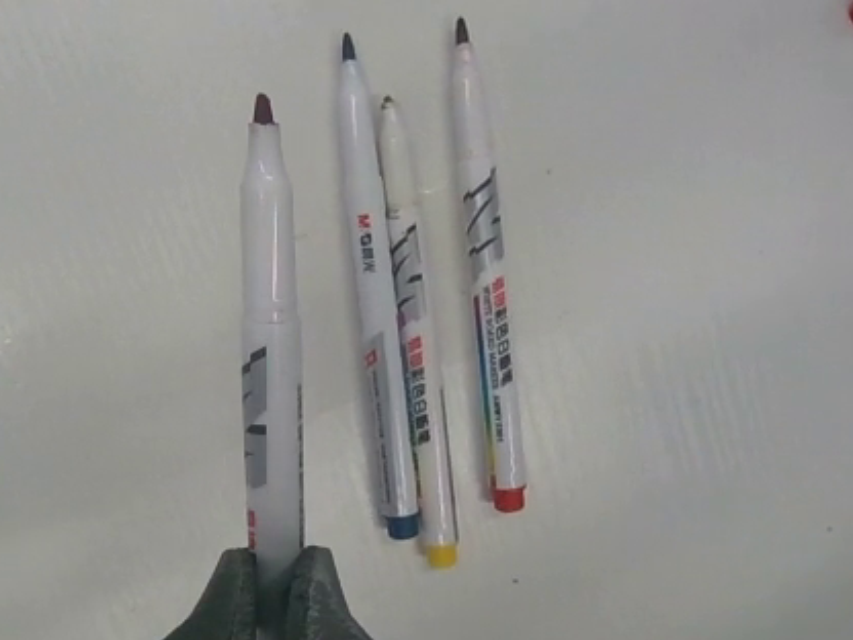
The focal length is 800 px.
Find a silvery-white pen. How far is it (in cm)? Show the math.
Pixel: (363, 191)
Edge pixels: (344, 33), (403, 539)
Apparent span = sqrt((403 - 344)**2 + (539 - 33)**2) = 509 px
Physical span ~ 13.5 cm
Depth = focal length * physical span / apparent span = 800 * 13.5 / 509 = 21.2 cm
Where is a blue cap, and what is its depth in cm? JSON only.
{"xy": [404, 526], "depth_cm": 22.5}
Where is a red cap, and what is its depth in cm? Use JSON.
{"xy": [509, 499], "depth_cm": 23.1}
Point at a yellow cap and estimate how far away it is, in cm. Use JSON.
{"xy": [441, 556], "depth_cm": 23.1}
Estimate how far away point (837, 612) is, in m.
0.277
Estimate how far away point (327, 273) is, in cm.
21.5
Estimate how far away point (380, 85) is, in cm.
20.8
